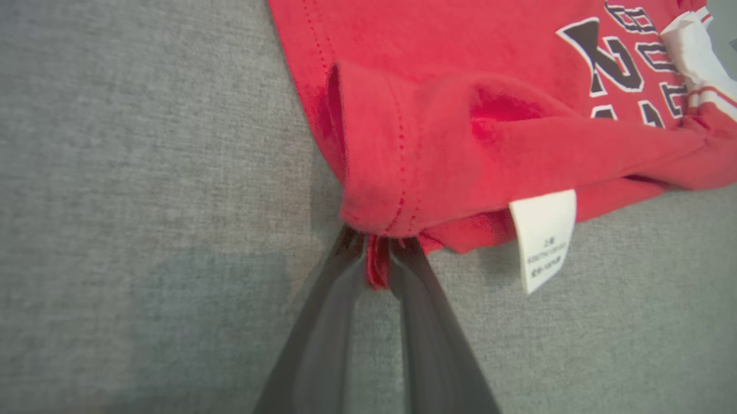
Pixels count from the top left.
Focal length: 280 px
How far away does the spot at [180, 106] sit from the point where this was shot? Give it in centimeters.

about 8.1 cm

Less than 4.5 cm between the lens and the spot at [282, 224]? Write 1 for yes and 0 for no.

0

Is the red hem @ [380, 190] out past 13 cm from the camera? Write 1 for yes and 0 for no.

0

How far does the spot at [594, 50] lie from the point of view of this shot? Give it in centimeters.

about 14.6 cm

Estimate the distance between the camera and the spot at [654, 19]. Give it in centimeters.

about 20.2 cm

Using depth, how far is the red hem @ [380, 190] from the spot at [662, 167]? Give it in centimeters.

about 13.9 cm

